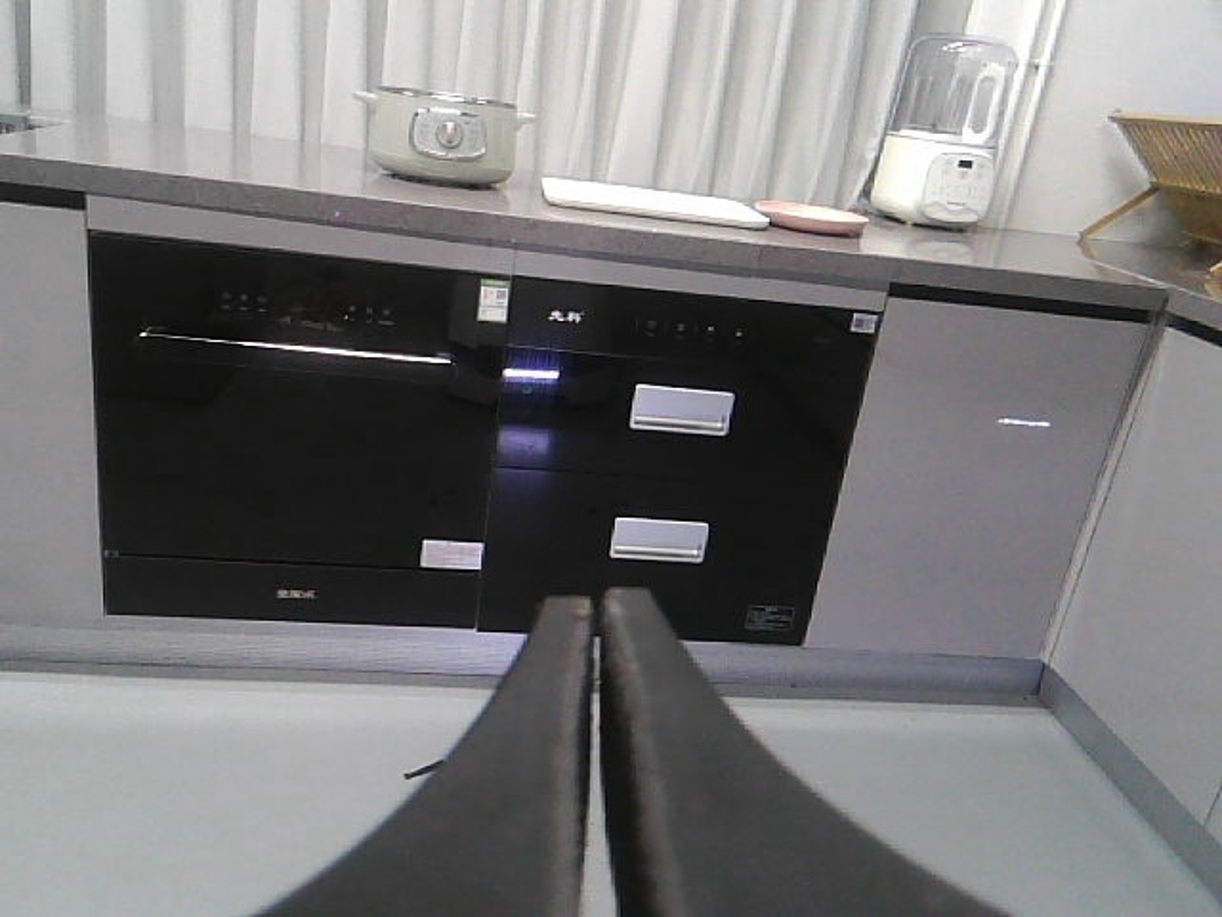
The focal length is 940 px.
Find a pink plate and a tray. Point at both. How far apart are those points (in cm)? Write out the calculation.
Pink plate: at (812, 214), depth: about 163.8 cm
Tray: at (653, 201), depth: about 164.3 cm
Gap in the image plane: about 27.4 cm
Depth gap = 164.3 - 163.8 = 0.5 cm
Total distance = sqrt(gap in the image plane^2 + depth gap^2) = sqrt(27.4^2 + 0.5^2) = 27.4 cm
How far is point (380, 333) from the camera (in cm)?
140.4
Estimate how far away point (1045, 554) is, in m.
1.688
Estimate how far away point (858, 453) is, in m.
1.569
